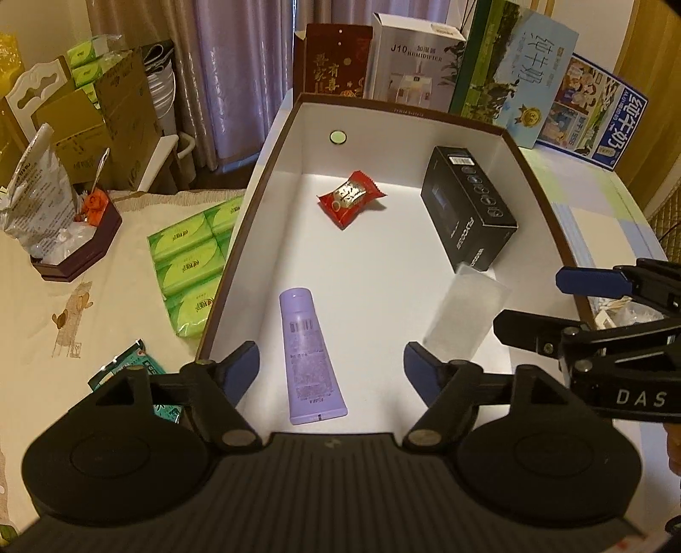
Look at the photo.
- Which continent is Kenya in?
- Kenya is in Africa.
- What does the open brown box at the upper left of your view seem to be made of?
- It seems to be made of cardboard.
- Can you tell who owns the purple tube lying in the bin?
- No, I can't tell who owns it from the photo.
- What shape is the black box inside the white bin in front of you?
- It is a rectangular box.
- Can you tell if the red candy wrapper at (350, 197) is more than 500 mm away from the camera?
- Nope.
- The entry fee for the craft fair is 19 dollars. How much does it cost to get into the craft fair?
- 19 dollars
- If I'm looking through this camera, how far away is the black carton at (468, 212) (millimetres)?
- 284 mm.
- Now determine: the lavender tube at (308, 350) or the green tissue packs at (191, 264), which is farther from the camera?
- The green tissue packs.
